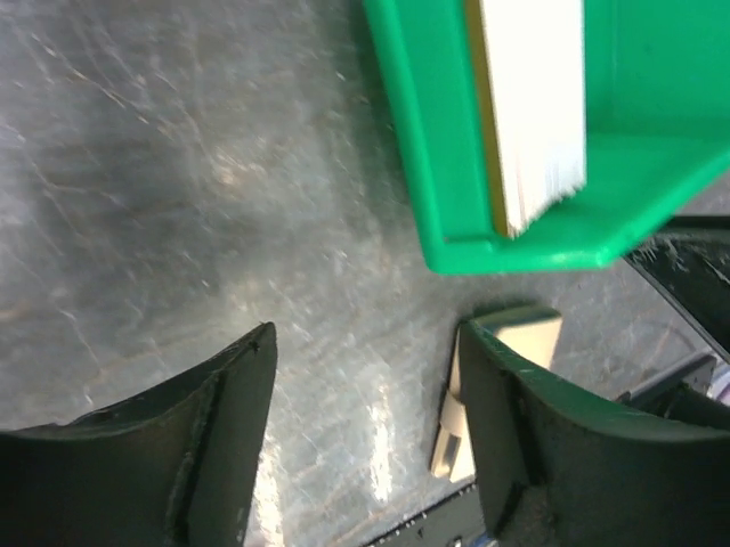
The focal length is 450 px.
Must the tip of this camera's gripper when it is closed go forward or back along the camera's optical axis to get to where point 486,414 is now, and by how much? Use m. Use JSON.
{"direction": "back", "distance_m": 0.037}

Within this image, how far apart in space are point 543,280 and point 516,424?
209 millimetres

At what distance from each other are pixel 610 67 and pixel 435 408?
0.218 meters

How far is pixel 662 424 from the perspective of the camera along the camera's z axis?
0.066 m

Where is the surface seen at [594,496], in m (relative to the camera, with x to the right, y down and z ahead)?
(0.030, 0.030, 0.060)

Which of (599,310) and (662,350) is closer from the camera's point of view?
(599,310)

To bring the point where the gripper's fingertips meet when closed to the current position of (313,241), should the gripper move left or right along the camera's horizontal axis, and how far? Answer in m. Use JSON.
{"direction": "left", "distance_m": 0.022}

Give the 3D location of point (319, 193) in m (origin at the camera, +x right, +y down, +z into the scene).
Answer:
(-0.021, -0.032, 0.178)

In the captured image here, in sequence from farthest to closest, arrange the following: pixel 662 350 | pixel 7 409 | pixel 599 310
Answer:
pixel 662 350, pixel 599 310, pixel 7 409

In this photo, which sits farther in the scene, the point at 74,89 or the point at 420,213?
the point at 420,213

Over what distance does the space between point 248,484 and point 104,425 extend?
5.8 cm

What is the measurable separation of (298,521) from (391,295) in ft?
0.412

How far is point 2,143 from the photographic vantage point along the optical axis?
121 millimetres

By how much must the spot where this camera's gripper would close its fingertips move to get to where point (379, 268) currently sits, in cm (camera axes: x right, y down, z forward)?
(0.5, -2.3, 5.6)

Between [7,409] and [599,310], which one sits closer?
[7,409]

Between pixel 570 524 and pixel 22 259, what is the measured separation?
154mm

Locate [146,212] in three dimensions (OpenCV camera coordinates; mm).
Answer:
(-74, -20, 145)

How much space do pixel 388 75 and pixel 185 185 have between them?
7.8cm

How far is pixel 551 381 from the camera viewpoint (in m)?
0.094

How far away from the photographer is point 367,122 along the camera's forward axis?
0.180 meters

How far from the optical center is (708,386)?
0.521 m

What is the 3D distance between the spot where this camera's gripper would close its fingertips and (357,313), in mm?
58

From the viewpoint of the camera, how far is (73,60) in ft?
0.405

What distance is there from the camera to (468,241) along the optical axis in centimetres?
17.2

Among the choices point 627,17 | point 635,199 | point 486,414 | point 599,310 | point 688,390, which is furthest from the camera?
point 688,390

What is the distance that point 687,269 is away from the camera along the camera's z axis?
21.2cm

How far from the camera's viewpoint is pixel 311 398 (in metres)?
0.207
